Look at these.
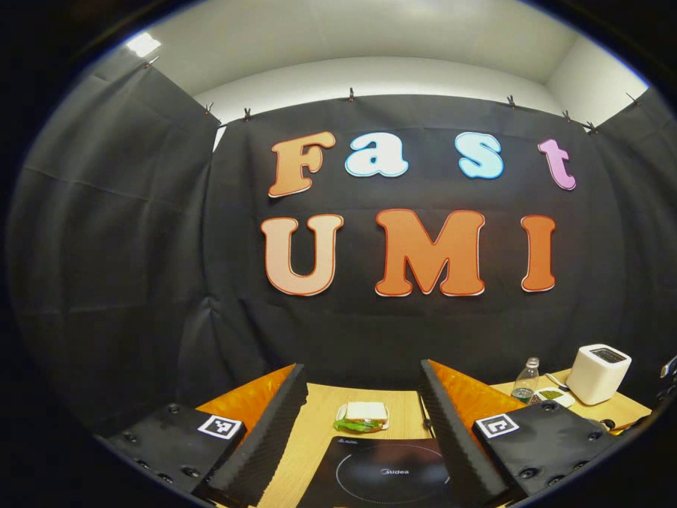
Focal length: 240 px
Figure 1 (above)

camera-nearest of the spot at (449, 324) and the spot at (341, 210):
spot at (449, 324)
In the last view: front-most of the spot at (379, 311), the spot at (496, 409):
spot at (496, 409)
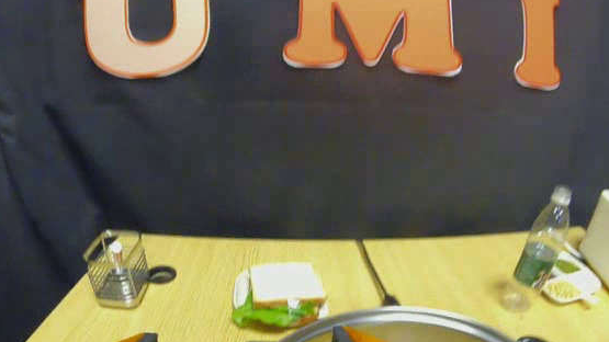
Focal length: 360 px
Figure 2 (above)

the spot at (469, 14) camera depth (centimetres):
57.7
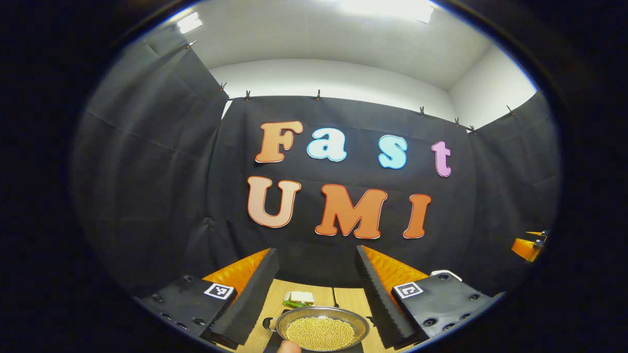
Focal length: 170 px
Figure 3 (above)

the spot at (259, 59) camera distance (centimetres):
205.4
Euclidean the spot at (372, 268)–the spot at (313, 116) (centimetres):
103.2
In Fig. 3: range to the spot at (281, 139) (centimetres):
96.5
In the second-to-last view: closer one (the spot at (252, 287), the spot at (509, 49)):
spot at (252, 287)
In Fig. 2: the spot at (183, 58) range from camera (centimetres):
61.0
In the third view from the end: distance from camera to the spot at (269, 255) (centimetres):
87.2
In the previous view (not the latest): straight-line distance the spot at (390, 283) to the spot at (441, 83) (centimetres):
42.9
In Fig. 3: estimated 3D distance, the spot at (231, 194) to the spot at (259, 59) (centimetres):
276.3
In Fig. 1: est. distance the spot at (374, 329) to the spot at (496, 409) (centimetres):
71.4
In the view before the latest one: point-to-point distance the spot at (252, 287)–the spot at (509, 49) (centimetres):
70.7
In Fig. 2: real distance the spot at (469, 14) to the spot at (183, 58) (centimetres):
57.4
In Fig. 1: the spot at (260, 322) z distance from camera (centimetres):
87.6
